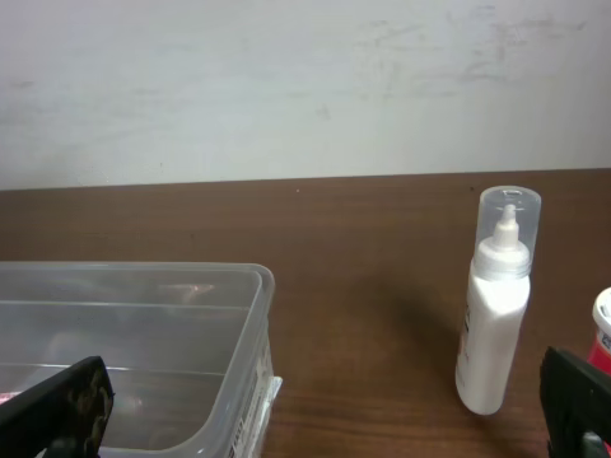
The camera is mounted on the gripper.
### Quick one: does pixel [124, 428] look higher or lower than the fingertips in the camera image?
lower

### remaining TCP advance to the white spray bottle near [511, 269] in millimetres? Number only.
119

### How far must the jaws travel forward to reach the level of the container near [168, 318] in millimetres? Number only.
171

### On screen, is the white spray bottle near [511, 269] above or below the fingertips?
above

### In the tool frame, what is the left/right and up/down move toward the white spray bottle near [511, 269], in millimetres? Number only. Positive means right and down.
107, 40

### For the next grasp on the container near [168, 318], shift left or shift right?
left

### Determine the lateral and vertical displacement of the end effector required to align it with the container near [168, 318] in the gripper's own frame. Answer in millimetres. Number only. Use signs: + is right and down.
-102, 112

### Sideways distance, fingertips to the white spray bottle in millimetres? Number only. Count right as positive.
107

